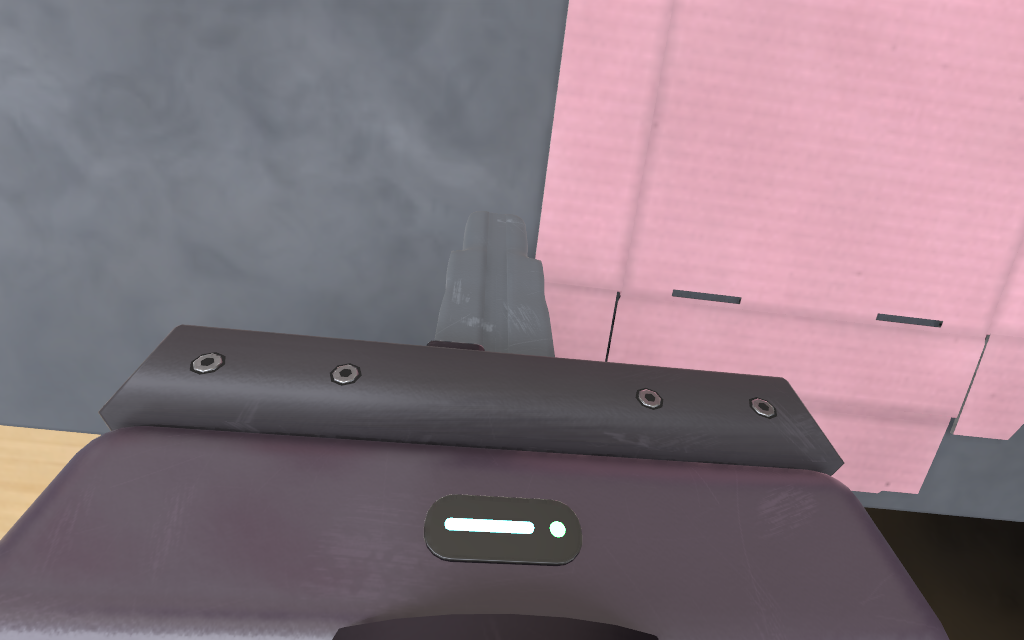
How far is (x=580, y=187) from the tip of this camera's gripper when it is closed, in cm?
7.8

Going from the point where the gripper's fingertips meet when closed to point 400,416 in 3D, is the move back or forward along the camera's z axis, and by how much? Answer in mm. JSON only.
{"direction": "back", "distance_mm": 95}

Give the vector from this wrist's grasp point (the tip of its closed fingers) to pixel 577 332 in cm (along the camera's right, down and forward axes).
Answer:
(4.1, 3.7, 7.4)

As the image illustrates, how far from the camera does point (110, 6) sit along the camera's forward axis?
0.647ft

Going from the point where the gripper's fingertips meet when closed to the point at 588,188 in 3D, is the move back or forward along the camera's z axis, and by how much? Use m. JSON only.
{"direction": "forward", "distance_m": 0.057}

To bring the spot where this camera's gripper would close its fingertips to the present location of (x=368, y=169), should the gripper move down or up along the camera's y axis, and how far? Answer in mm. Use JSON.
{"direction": "up", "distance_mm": 43}

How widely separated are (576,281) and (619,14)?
12.3 cm

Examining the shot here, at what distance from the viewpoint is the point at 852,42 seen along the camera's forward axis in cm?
20.5

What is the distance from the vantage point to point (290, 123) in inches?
8.26

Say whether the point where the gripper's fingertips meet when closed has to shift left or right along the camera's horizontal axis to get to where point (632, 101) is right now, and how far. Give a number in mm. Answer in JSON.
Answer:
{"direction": "right", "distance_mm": 63}

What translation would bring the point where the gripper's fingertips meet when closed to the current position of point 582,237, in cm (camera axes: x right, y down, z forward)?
(4.2, -1.2, 6.2)

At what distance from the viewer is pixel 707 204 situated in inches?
8.69

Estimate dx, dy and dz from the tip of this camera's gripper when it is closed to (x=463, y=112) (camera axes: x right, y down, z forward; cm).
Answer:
(-1.7, -6.9, 4.9)

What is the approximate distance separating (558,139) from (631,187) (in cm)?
4.3

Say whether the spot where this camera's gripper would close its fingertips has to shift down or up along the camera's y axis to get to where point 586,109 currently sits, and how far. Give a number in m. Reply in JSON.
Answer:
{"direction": "up", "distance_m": 0.070}

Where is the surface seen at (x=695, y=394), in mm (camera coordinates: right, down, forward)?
(32, 13, 78)

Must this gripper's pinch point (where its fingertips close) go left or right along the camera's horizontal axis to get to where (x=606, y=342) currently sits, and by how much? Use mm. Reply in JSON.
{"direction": "right", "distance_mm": 57}

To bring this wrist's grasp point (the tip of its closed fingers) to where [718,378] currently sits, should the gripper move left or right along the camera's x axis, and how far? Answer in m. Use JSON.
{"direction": "right", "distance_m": 0.045}

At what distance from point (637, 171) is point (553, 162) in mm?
42

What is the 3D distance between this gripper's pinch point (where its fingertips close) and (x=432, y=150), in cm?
8.1
